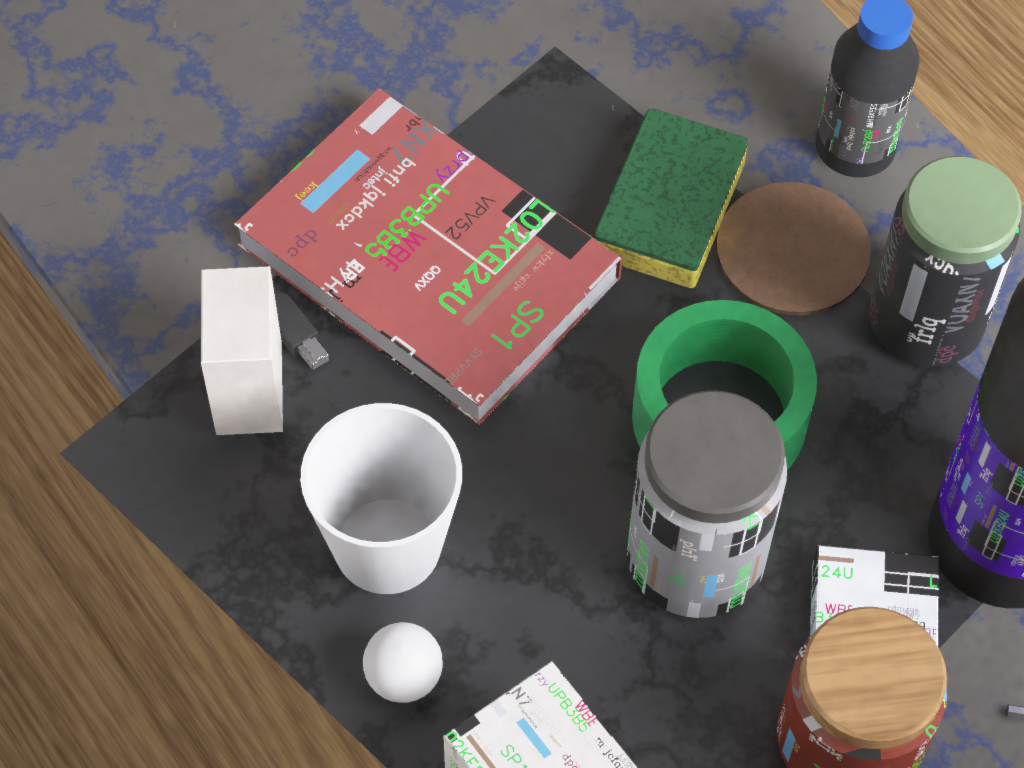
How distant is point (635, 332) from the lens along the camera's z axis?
4.560ft

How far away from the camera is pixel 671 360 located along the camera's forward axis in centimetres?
135.5

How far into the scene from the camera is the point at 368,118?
1435 mm

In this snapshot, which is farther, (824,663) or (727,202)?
(727,202)

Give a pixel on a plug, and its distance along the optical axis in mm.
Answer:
[299,332], 1375 mm

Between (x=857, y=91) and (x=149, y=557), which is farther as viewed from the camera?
(x=149, y=557)

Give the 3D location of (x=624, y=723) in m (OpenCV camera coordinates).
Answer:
(0.061, 0.184, 1.270)

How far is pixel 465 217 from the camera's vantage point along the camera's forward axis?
1400 millimetres

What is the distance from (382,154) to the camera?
1.422 m

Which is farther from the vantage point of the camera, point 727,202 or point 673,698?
point 727,202

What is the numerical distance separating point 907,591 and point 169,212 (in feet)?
1.636

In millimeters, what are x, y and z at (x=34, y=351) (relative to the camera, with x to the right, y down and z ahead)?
(-489, -33, 2403)

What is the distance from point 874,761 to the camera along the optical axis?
1.183m

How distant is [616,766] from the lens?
1.178 m

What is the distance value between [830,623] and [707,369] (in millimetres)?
229

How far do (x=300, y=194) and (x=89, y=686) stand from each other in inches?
37.46

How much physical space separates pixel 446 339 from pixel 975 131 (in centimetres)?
133.0

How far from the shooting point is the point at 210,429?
1356 millimetres

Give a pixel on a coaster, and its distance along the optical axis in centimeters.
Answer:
[793, 248], 141.5 centimeters
